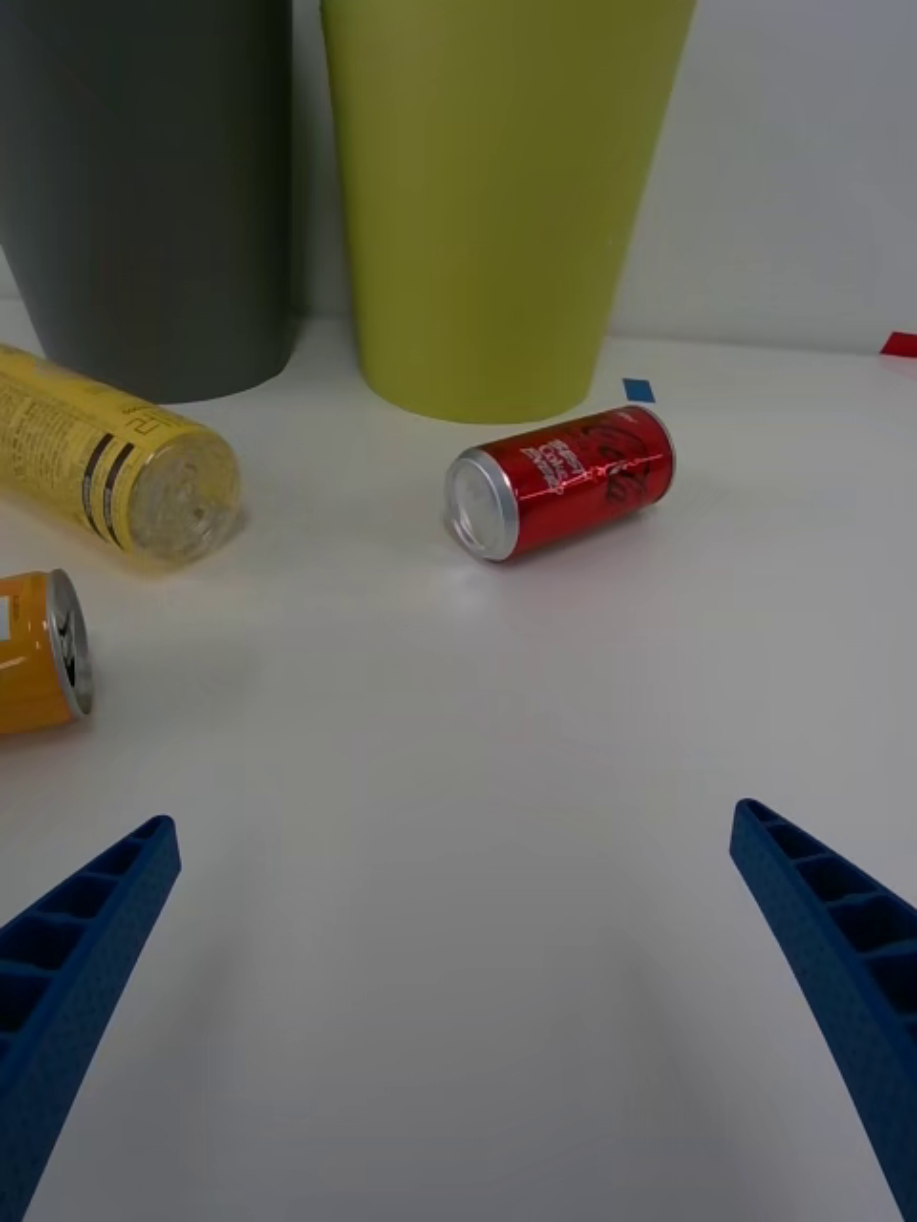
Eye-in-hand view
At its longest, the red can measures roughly 11.6 centimeters.
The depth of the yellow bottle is 29.5 centimeters.
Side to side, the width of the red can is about 5.1 centimeters.
